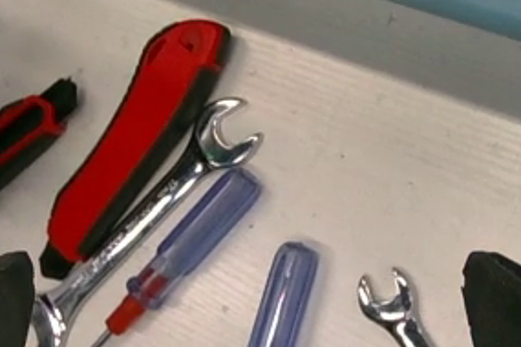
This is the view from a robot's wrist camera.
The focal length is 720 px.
If the image centre were the origin and the x-axis pointed left, would the red-and-black tool handle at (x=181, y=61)'s x value be positive or negative?
positive
If the image were rotated 180 degrees, which side would the red-and-black tool handle be on, right or left?
right
